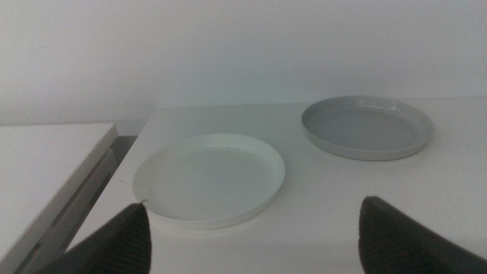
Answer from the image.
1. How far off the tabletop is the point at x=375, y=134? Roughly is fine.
It's 0in up.
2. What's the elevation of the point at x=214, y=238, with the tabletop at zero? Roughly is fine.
Its height is 0in.
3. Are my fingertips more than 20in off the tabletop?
No.
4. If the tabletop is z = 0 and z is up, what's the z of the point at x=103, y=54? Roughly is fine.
It's 4in up.
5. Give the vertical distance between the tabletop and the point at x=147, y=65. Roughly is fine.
Its height is 3in.
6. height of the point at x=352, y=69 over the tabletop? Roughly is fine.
Its height is 2in.
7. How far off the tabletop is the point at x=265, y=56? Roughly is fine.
Its height is 3in.
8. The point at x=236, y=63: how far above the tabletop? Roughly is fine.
It's 3in up.
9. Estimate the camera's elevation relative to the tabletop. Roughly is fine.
The camera is at 10in.
